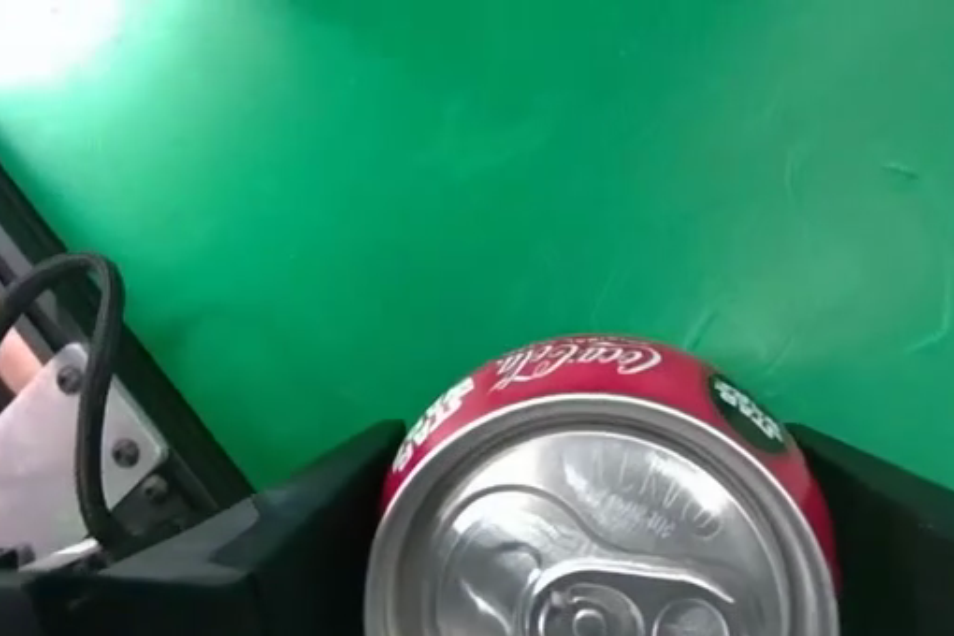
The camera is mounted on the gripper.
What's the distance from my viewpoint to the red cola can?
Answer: 7.6 centimetres
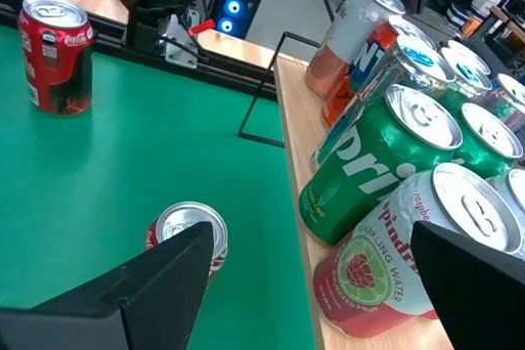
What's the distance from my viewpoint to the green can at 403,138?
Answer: 18.9 centimetres
